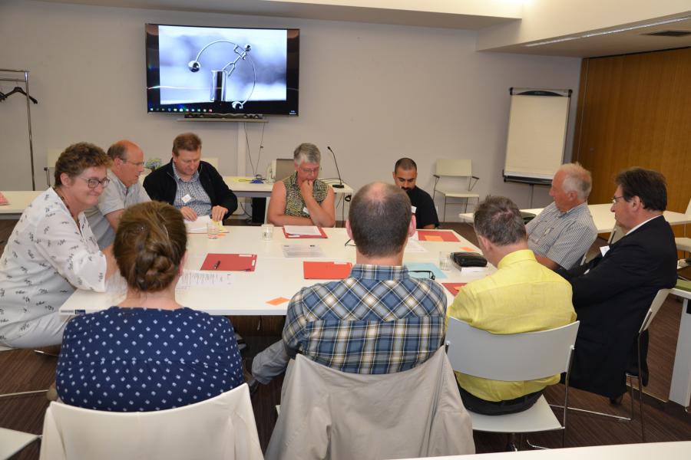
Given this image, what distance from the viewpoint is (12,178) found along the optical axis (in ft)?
23.9

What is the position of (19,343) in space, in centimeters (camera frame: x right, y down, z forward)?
(-143, 50, 254)

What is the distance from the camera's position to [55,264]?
2.49 metres

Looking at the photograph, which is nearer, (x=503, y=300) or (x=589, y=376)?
(x=503, y=300)

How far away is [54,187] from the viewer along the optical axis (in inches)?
102

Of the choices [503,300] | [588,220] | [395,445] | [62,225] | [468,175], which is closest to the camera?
[395,445]

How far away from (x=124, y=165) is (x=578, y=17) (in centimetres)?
466

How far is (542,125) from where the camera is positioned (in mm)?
8031

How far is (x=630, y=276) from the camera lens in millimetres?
2674

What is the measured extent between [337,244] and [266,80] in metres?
4.50

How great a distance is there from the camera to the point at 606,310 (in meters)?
2.73

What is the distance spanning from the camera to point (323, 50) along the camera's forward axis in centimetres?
768

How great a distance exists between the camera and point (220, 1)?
652 cm

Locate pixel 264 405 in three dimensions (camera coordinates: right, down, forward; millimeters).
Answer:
(-432, 935, 3090)

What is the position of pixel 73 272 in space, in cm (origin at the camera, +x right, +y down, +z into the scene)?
(-113, 18, 240)

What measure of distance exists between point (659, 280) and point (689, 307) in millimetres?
672

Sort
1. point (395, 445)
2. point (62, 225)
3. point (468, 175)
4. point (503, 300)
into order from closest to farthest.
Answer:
1. point (395, 445)
2. point (503, 300)
3. point (62, 225)
4. point (468, 175)

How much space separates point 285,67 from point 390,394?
634 cm

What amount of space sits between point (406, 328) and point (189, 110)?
6216 millimetres

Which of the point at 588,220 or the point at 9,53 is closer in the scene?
the point at 588,220

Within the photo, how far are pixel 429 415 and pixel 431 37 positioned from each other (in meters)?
7.04

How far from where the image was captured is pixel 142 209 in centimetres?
165

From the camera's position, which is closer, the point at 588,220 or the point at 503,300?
the point at 503,300
